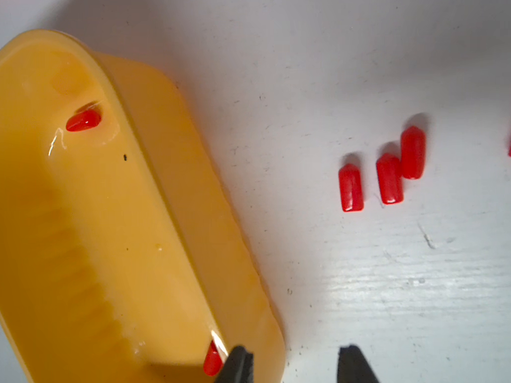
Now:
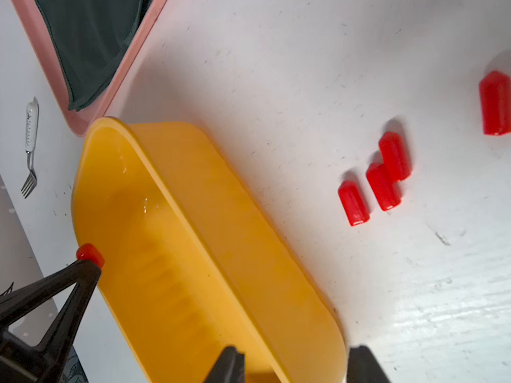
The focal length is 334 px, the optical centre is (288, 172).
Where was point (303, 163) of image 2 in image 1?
[300, 131]
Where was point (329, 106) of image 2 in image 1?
[351, 79]
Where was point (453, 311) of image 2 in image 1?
[417, 308]
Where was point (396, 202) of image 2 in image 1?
[399, 199]
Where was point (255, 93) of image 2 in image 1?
[262, 34]
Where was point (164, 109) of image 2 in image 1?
[115, 8]
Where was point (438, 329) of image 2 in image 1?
[396, 323]
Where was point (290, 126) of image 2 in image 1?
[296, 86]
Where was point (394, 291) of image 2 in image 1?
[363, 282]
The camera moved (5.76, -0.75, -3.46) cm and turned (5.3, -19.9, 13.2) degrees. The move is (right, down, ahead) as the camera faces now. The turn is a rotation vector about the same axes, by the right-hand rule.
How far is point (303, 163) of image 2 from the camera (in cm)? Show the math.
Same point in image 1: (300, 131)
Lens distortion: small
Without the rotation = (300, 131) rotated by (-5.3, 19.9, -13.2) degrees = (414, 145)
Shift in x = 414 - 303 = 111 px
Pixels from centre = 414 - 288 = 126 px
Depth = (focal length * move right - pixels from centre * move ahead) / shift = (334 * 5.76 - 126 * (-3.46)) / 111 = (1923.84 - (-435.96)) / 111 = 2359.8 / 111 = 21.3 cm
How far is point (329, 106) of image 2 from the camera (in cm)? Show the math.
Same point in image 1: (351, 79)
Lens distortion: small, but non-square pixels can throw off triangulation
Depth: about 19.3 cm
